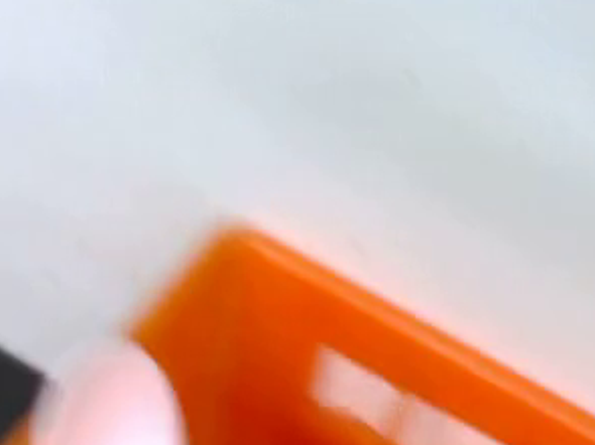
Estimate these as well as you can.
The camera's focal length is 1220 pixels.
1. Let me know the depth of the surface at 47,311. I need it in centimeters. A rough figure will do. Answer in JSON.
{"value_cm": 46}
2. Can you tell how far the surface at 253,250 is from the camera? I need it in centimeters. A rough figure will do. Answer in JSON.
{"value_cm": 36}
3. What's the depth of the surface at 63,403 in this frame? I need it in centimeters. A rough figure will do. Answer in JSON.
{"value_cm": 32}
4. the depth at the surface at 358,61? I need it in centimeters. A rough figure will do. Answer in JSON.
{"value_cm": 31}
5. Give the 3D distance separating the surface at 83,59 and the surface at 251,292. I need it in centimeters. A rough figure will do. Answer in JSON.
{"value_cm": 8}
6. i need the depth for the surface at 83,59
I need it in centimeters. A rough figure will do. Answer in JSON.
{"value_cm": 36}
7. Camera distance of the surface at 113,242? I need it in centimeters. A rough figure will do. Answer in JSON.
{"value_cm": 41}
